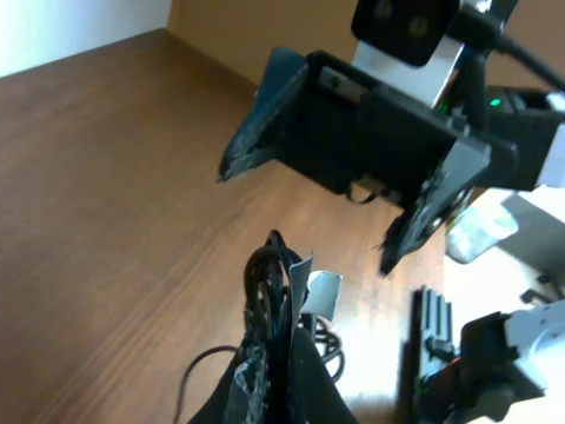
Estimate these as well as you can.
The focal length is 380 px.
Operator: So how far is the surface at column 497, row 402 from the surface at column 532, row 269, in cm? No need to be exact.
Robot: My estimate is 272 centimetres.
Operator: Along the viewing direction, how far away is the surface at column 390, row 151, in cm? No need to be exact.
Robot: About 21 centimetres.
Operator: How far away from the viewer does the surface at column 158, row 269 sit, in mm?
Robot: It's about 471 millimetres away.
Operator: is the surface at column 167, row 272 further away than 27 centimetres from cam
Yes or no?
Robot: yes
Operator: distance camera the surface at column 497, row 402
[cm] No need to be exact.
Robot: Estimated at 38 centimetres.
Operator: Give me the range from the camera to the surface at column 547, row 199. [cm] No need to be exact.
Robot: Roughly 230 centimetres.
